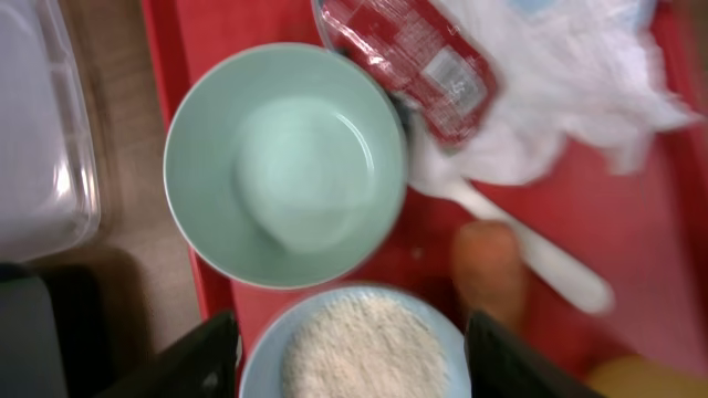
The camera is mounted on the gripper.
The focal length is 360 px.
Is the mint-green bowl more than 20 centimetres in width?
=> No.
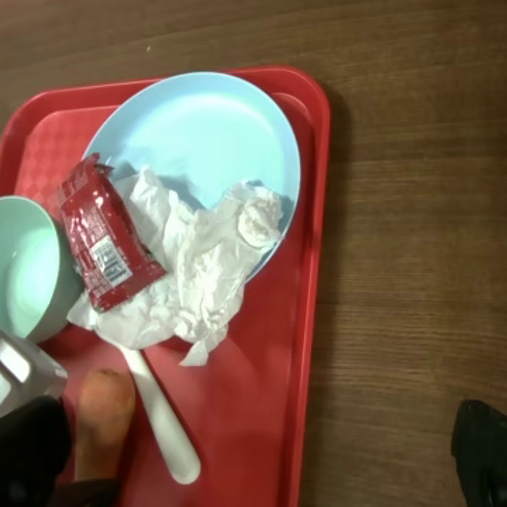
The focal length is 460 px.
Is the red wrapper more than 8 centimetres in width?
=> No.
